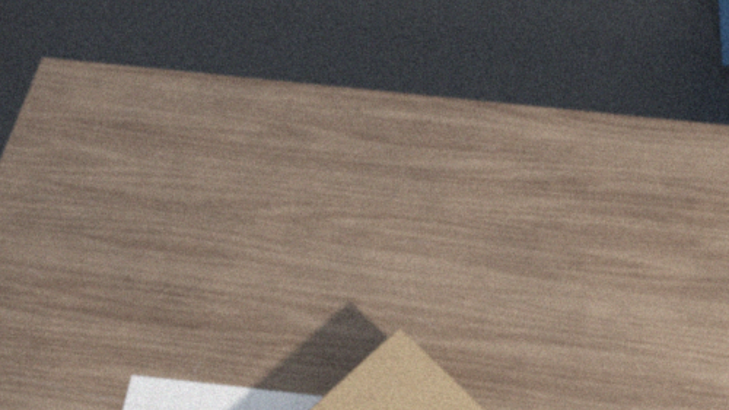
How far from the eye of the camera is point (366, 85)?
1.445m

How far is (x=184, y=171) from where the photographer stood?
54.1 centimetres

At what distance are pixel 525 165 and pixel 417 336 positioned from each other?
13.2 cm

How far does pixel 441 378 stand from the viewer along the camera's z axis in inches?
17.13

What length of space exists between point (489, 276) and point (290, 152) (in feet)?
0.490

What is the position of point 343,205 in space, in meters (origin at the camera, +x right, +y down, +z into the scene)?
(-0.013, 0.000, 0.525)

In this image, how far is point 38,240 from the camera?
52.1cm

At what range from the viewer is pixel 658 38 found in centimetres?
147.0

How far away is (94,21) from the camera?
5.046 feet

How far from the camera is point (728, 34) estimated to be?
1.422m

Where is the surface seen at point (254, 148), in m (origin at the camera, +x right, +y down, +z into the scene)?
(-0.071, -0.037, 0.548)

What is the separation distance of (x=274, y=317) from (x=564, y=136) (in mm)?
216

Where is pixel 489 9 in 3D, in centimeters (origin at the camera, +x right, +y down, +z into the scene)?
(22.1, -34.6, 151.6)

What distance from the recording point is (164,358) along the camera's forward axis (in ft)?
1.579

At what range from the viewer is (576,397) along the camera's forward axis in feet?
1.516
